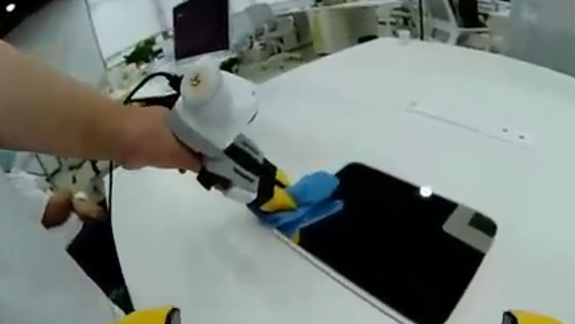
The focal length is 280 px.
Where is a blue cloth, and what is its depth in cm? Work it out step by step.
Position in the image: (313, 193)
Opposite edges: (264, 224), (337, 184)
Apparent size = √((337 − 264)² + (224 − 184)²) = 83 px
Actual size ≈ 10.2 cm
Depth = focal length × actual size / apparent size = 280 × 10.2 / 83 = 34.4 cm
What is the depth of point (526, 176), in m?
0.333
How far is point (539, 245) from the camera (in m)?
0.248
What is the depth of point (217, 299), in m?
0.270
